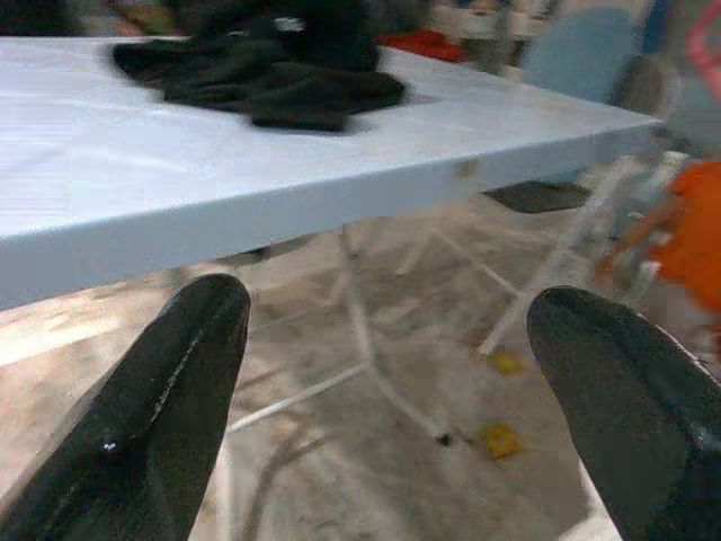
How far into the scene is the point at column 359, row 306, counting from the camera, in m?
Estimated at 0.956 meters.

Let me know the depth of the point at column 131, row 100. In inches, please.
Looks like 18.1 inches.

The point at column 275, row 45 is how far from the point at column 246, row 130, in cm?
The distance is about 8.8 centimeters.

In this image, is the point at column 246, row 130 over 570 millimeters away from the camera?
no

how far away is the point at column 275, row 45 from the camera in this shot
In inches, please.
About 16.6 inches from the camera.

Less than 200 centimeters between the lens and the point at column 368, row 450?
yes

